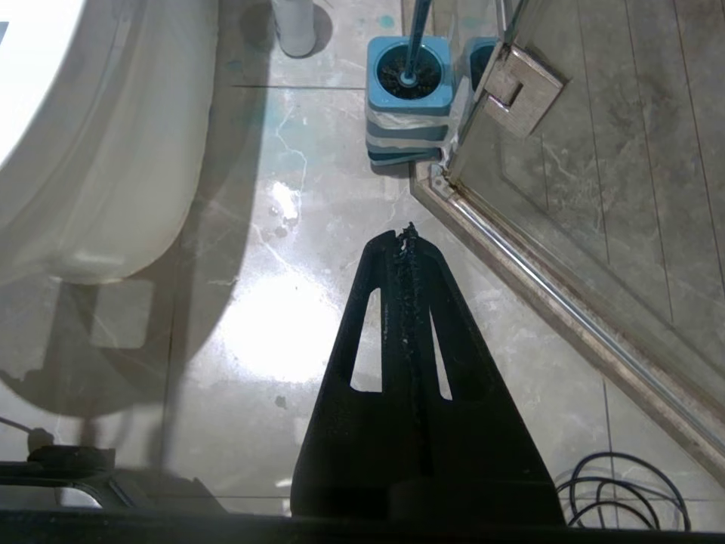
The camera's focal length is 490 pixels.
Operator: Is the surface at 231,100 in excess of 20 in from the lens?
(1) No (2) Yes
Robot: 2
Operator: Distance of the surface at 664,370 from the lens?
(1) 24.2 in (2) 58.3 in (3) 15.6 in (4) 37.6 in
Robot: 1
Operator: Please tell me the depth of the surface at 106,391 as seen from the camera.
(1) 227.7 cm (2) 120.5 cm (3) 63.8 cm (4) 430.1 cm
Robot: 3
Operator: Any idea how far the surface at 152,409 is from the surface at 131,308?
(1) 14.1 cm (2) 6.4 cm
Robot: 1
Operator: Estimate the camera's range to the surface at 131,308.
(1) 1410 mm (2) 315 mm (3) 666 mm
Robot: 3
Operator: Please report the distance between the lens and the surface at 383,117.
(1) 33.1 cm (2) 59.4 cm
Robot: 2
